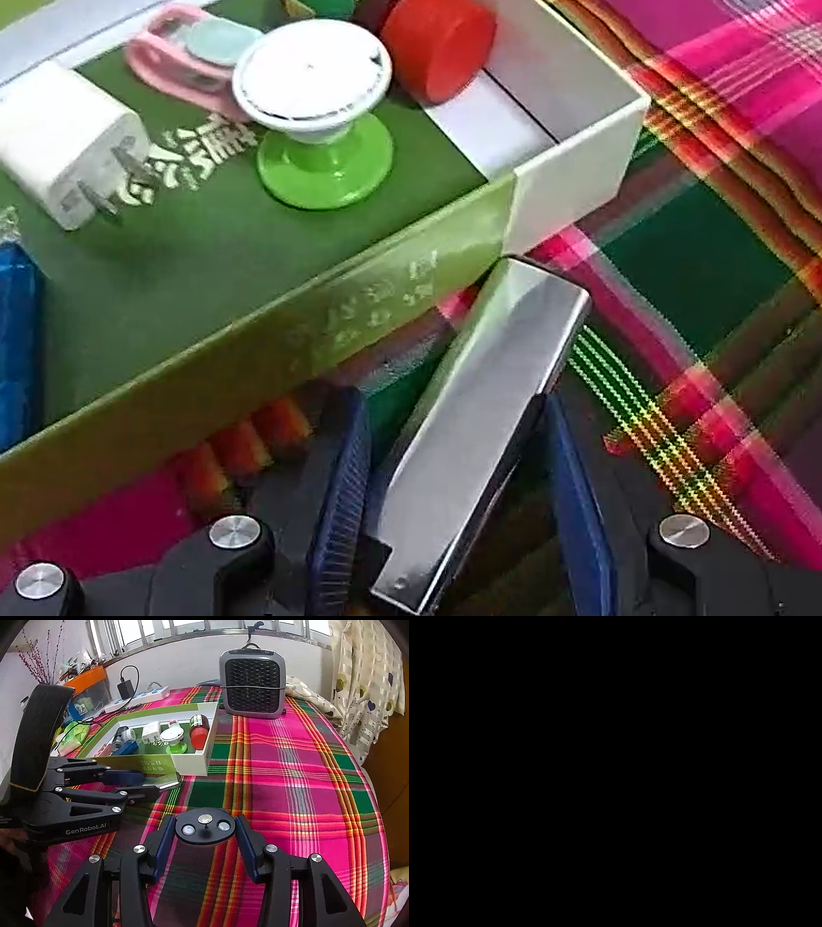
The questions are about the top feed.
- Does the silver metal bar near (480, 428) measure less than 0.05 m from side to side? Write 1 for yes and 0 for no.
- 1
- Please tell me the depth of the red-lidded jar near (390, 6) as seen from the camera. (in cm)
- Roughly 15.2 cm from the viewpoint.
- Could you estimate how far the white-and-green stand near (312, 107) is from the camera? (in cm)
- The white-and-green stand near (312, 107) sits about 12.9 cm away.
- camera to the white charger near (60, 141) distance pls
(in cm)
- About 13.8 cm from the camera.
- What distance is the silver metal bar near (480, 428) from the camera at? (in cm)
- That's 11.9 cm.
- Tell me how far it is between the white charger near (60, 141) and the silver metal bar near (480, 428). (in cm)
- They're about 11.7 cm apart.
